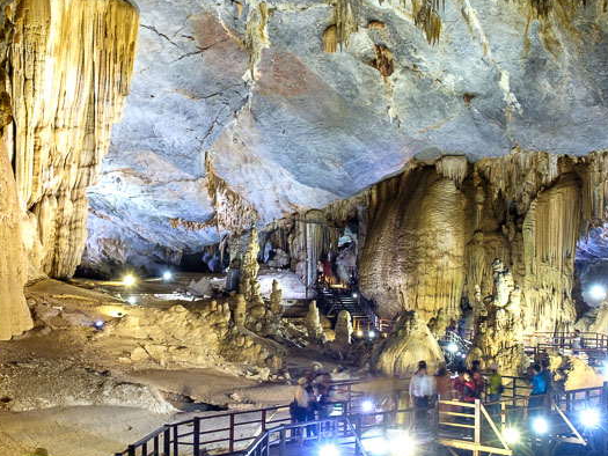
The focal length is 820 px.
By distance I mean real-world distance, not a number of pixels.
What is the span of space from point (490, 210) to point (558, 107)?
5.19 metres

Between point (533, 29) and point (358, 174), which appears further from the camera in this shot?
point (358, 174)

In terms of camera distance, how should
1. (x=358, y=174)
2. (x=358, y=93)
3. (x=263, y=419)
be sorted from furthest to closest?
1. (x=358, y=174)
2. (x=358, y=93)
3. (x=263, y=419)

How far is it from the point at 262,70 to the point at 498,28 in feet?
17.4

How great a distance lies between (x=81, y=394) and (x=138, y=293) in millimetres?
8149

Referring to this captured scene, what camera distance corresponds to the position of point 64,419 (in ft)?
47.6

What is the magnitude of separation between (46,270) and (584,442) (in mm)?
15234

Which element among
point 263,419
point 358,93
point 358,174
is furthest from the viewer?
point 358,174

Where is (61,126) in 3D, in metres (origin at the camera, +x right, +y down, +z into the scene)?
(-4.86, -2.03, 15.99)

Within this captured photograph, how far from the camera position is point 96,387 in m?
16.3

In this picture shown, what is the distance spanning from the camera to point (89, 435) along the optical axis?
14.0 m

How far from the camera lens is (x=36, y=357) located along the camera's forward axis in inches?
685

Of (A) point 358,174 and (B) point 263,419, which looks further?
(A) point 358,174

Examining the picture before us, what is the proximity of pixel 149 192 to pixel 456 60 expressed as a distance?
11.4 m

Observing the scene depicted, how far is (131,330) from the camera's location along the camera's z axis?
64.8ft

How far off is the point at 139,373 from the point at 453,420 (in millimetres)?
7214

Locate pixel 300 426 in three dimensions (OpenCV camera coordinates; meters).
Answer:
(-0.09, 3.05, 12.70)

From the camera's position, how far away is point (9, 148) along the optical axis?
16.2 m

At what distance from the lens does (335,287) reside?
1045 inches

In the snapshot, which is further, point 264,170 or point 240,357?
point 264,170

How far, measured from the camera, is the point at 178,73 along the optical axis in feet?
61.3

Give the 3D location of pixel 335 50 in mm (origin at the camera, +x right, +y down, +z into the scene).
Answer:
(613, -3725, 17295)

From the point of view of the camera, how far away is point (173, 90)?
19477 mm
